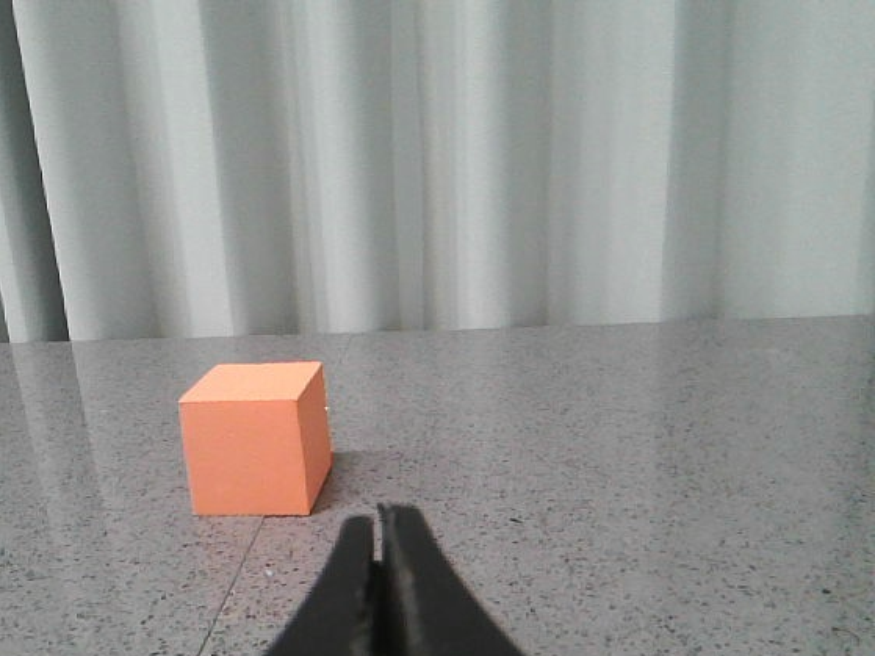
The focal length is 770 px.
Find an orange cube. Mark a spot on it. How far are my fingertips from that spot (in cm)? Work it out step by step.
Where the fingertips would meet: at (388, 569), depth ≈ 11.7 cm
Orange cube: at (257, 437), depth ≈ 37.9 cm
Forward = object depth - fingertip depth = 37.9 - 11.7 = 26.2 cm
Right of the fingertips ≈ -5.8 cm
Down from the fingertips ≈ 0.7 cm
Total distance = √(forward² + right² + down²) = √(26.2² + (-5.8)² + 0.7²) = 26.8 cm
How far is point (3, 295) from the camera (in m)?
0.756
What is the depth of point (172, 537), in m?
0.376
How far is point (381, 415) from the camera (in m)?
0.516
